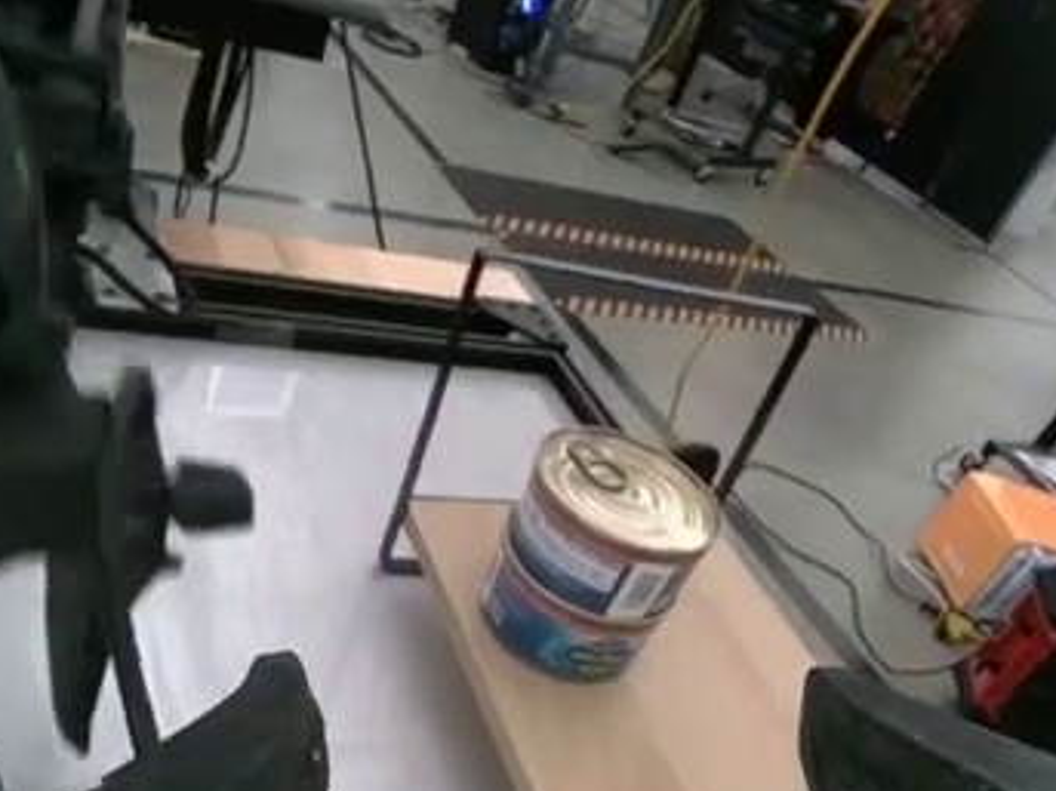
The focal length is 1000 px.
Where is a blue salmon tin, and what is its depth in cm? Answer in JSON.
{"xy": [577, 647], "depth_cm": 43.5}
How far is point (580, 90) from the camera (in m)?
5.432
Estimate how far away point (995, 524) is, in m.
2.538
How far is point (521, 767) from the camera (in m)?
0.403
